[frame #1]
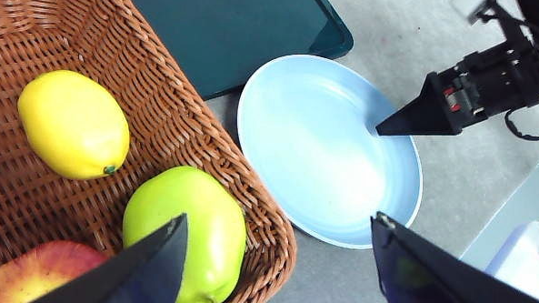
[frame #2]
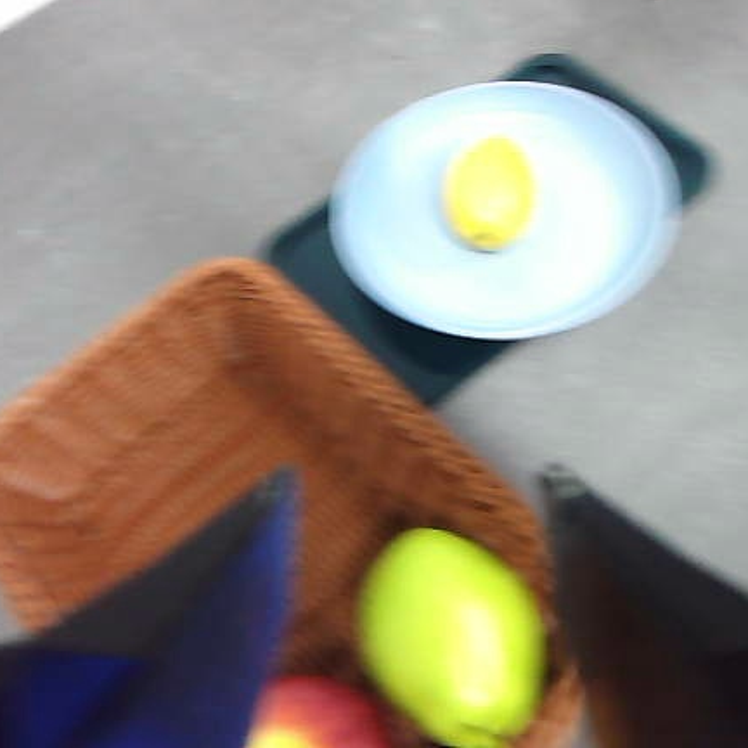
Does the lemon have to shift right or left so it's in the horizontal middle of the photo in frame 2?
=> left
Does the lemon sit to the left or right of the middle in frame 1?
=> left
